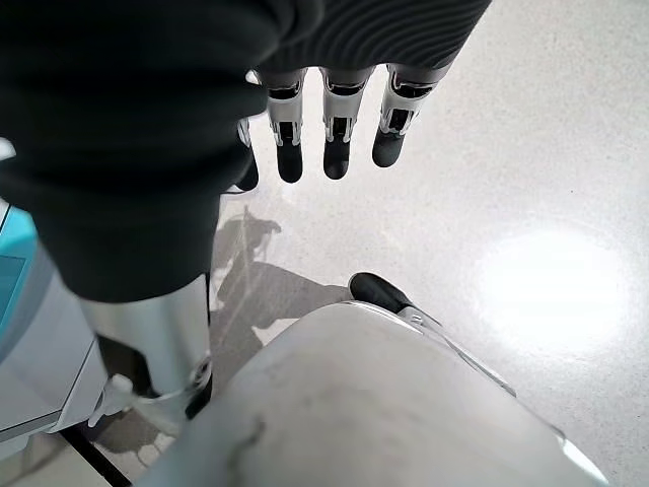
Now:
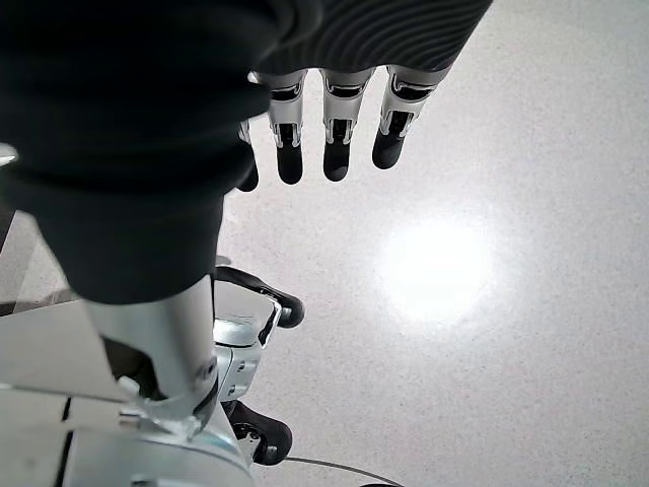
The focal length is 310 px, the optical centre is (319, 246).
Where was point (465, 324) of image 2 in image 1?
[624, 399]
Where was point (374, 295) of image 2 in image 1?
[520, 339]
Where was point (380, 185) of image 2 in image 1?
[557, 223]
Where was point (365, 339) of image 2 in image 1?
[498, 380]
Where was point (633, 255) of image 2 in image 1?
out of view
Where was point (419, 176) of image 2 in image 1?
[609, 221]
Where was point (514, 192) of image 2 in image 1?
out of view
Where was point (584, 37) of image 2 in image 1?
out of view
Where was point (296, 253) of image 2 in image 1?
[442, 274]
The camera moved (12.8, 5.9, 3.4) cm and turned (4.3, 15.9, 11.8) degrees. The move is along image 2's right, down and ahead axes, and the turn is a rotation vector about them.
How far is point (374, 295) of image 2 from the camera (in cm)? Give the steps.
In image 1: (520, 339)
Lens distortion: small
Without the rotation = (520, 339) rotated by (-4.3, -15.9, -11.8) degrees = (432, 320)
Disparity in x = 432 - 374 = 58 px
Pixels from centre = 432 - 319 = 113 px
Depth = (focal length × move right - pixels from centre × move ahead) / disparity = (310 × 12.8 - 113 × 3.4) / 58 = (3968 - 384.2) / 58 = 3583.8 / 58 = 61.8 cm
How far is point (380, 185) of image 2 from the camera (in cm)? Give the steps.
In image 1: (557, 223)
Lens distortion: small
Without the rotation = (557, 223) rotated by (-4.3, -15.9, -11.8) degrees = (436, 215)
Disparity in x = 436 - 380 = 56 px
Pixels from centre = 436 - 319 = 117 px
Depth = (focal length × move right - pixels from centre × move ahead) / disparity = (310 × 12.8 - 117 × 3.4) / 56 = (3968 - 397.8) / 56 = 3570.2 / 56 = 63.8 cm
